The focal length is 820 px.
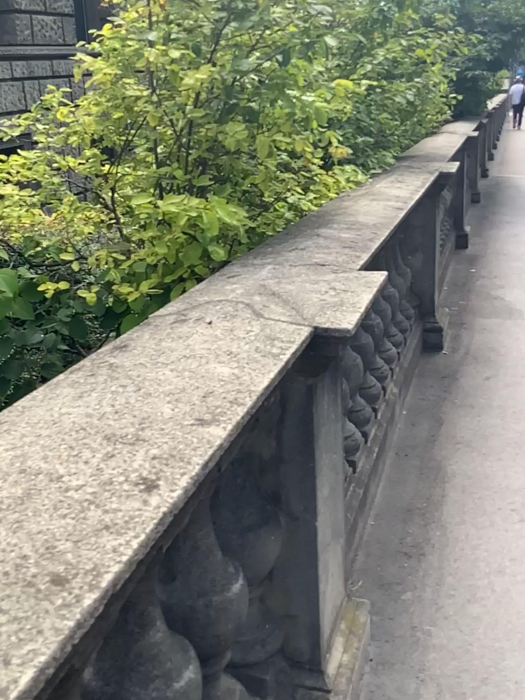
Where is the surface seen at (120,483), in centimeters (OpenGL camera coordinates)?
(-16, -15, -94)

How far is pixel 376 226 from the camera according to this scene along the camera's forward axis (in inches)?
103

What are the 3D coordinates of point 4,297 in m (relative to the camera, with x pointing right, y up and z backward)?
(-0.88, 0.18, -2.74)

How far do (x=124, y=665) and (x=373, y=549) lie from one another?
5.37 ft

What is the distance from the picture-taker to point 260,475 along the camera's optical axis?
1.76 metres

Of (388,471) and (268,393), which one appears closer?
(268,393)

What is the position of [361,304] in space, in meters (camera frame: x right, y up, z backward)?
(0.21, 0.10, -1.78)

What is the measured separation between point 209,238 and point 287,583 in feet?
3.43

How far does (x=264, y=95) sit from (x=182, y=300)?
3.56 ft

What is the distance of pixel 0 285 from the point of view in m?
2.74

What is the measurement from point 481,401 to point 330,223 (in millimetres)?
1757

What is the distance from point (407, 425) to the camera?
12.5ft

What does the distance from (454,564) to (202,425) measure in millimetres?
1832

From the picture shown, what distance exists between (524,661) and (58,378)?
162 centimetres

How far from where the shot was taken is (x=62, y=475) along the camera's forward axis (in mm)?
944

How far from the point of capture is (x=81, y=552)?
80 cm

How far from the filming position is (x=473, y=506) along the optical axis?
10.0 feet

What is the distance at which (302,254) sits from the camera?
2194mm

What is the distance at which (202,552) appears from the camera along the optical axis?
1.52 meters

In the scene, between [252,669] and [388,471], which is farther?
[388,471]
